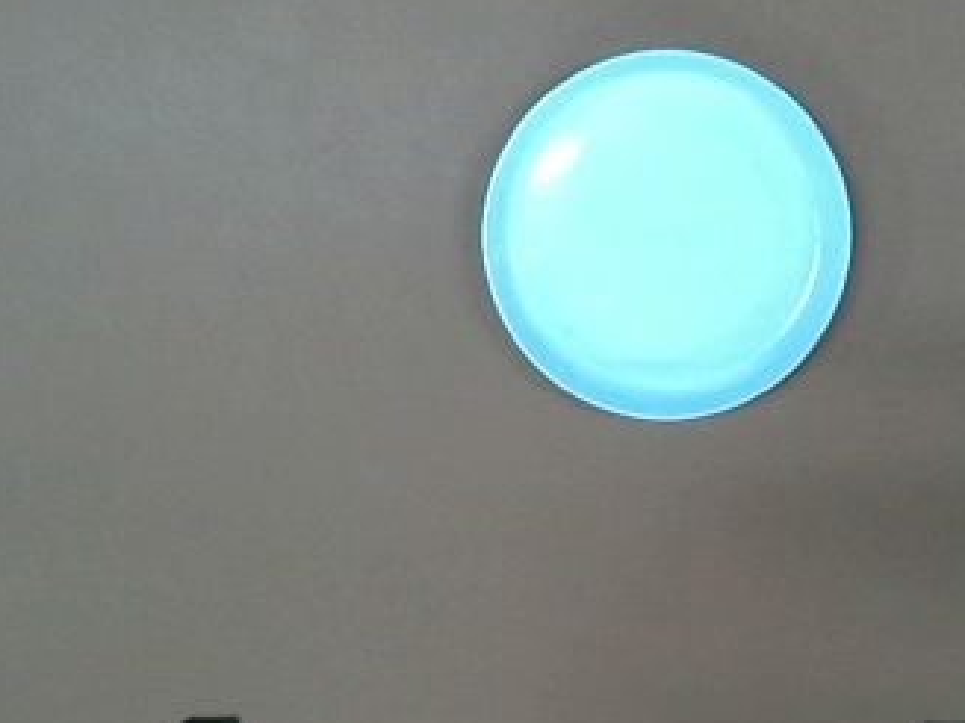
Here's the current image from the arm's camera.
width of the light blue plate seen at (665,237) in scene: 18.5 centimeters
